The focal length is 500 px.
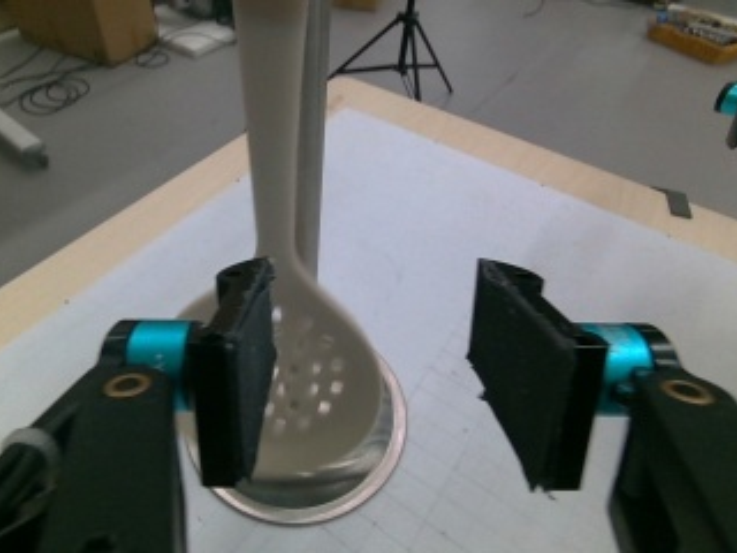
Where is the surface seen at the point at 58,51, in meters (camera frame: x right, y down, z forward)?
(-1.287, -0.935, 1.957)

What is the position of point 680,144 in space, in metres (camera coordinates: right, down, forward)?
(1.136, -0.486, 1.924)

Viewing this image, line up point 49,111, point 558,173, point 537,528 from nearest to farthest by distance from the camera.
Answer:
1. point 537,528
2. point 558,173
3. point 49,111

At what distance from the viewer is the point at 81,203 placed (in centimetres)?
137.0

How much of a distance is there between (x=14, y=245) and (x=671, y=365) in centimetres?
152.2

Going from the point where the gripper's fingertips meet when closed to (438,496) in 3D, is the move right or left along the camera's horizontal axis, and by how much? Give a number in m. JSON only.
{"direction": "right", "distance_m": 0.043}

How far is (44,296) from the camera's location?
1.259 feet

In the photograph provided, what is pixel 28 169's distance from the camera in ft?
4.74

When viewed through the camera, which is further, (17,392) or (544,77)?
(544,77)

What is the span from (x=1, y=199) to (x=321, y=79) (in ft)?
5.18

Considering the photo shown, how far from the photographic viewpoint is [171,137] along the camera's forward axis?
5.342 ft

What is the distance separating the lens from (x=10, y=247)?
1234 millimetres

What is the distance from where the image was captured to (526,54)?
2.34 m

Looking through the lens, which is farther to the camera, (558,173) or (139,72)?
(139,72)

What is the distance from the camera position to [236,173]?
0.52m

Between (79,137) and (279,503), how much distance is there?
5.521 ft

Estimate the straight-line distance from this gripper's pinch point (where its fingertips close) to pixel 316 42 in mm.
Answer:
99

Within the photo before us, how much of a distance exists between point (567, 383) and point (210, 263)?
1.266 feet

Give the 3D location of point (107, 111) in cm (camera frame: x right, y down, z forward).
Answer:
(-93.0, -58.6, 169.4)

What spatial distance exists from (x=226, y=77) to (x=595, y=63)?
5.376 ft

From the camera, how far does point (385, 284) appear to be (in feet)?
1.40

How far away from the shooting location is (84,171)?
1.47 meters

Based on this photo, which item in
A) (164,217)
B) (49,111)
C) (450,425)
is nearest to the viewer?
(450,425)

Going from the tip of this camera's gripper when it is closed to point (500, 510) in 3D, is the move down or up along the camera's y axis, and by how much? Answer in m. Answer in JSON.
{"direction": "down", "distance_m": 0.135}

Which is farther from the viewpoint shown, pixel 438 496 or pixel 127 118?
pixel 127 118

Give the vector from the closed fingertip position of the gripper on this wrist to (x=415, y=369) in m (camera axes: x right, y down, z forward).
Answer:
(0.034, 0.061, 0.259)

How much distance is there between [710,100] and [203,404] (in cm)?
266.1
